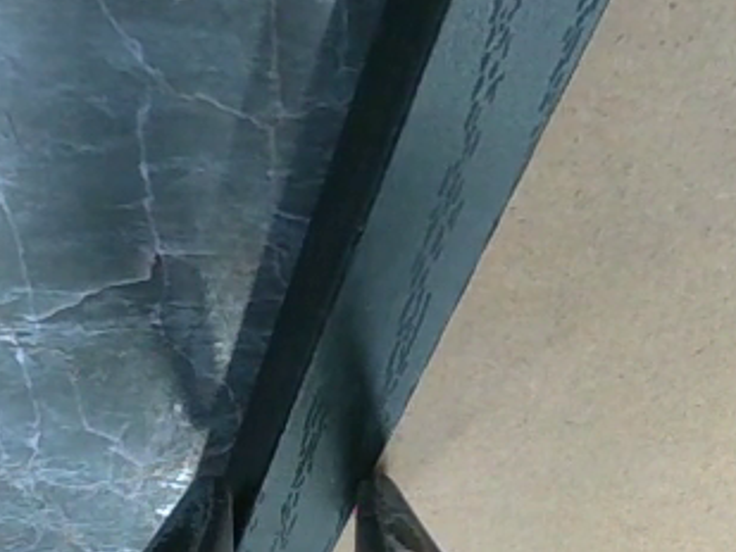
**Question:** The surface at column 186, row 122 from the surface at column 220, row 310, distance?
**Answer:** 29 mm

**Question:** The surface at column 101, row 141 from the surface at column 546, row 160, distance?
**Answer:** 50 mm

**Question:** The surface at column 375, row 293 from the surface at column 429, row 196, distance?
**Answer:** 15 mm

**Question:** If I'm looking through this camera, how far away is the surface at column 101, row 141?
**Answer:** 114 mm

